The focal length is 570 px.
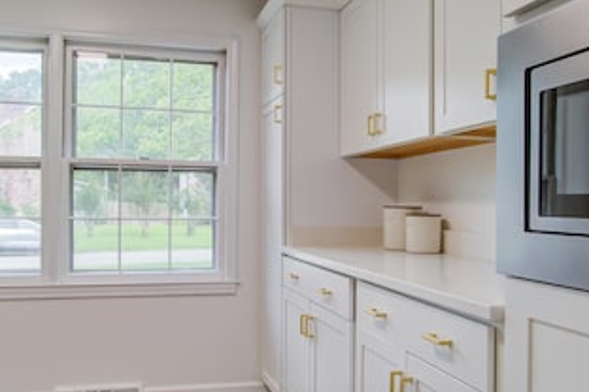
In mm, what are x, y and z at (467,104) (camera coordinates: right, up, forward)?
(544, 288, 1808)

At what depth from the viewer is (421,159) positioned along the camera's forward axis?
9.28ft

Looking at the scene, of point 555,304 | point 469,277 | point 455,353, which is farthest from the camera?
point 469,277

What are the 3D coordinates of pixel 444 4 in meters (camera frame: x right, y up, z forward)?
(0.51, 0.65, 1.95)

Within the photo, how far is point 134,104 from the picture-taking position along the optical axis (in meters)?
3.28

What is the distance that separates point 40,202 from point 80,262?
400 millimetres

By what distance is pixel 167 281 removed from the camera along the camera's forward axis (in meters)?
3.24

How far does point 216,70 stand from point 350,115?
103 centimetres

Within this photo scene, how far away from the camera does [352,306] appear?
2.02 metres

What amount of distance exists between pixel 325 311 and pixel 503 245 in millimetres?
1163

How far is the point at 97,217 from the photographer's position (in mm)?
3212

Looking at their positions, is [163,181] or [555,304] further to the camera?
[163,181]

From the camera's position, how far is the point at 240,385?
10.8ft

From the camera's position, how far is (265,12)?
317 cm

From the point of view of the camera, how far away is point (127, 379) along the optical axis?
315 cm

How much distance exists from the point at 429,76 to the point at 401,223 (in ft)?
2.77

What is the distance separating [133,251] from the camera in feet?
10.7

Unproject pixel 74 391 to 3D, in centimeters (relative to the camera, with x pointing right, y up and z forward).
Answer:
(-120, -107, 305)

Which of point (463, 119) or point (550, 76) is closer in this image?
point (550, 76)

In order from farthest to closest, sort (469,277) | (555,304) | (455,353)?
(469,277), (455,353), (555,304)

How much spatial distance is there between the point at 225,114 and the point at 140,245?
0.92m

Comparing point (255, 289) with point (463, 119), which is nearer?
point (463, 119)

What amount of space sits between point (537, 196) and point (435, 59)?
101 cm
